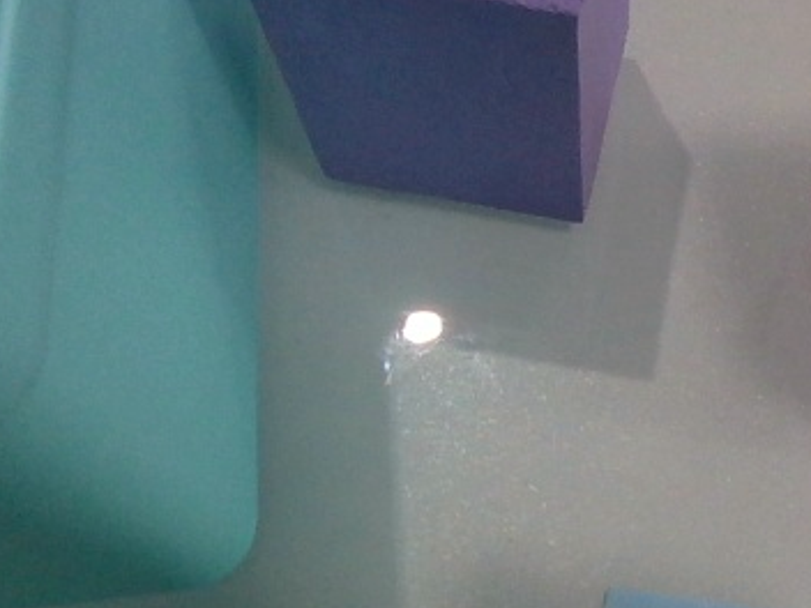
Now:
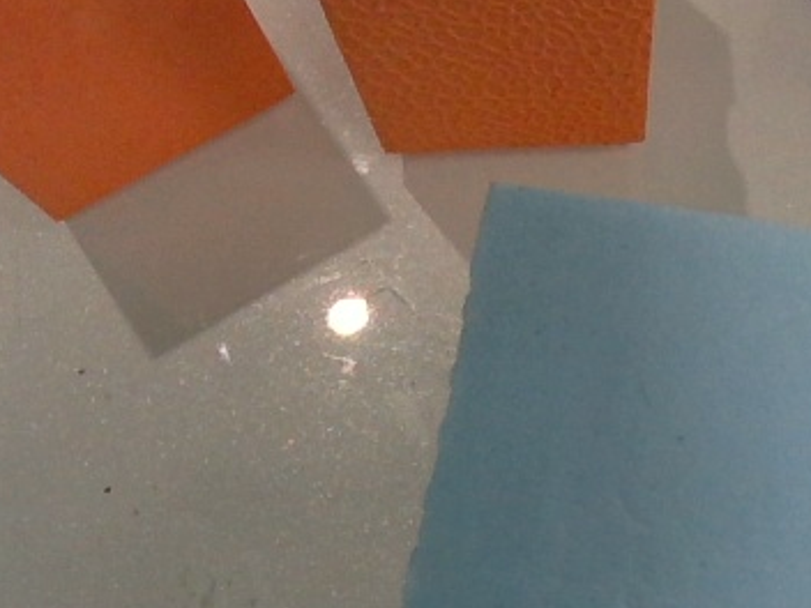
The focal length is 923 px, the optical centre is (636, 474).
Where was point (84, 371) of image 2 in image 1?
out of view
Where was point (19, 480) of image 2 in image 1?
out of view
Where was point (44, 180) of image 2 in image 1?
out of view
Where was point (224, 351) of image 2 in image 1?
out of view
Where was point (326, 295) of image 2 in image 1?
out of view
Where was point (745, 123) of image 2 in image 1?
out of view
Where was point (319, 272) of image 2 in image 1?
out of view
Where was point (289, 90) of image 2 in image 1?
out of view
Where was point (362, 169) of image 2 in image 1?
out of view
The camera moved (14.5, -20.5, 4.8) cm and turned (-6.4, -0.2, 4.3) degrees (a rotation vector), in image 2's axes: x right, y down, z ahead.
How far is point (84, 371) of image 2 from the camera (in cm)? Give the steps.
Match in image 1: out of view, so can't triangulate
Depth by eye ~ 19.7 cm
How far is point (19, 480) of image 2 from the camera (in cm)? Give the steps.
Match in image 1: out of view, so can't triangulate
Depth by eye ~ 19.1 cm
